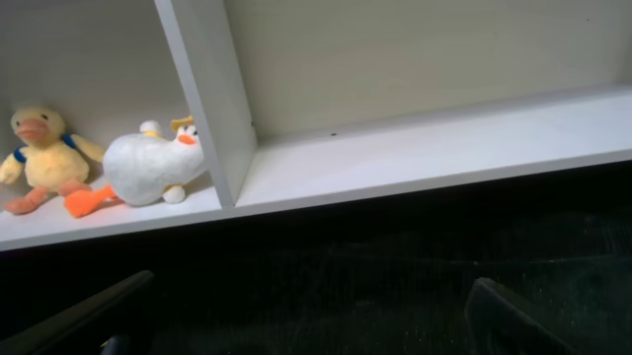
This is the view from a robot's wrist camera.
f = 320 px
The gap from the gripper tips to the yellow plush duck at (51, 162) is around forty-three centimetres.
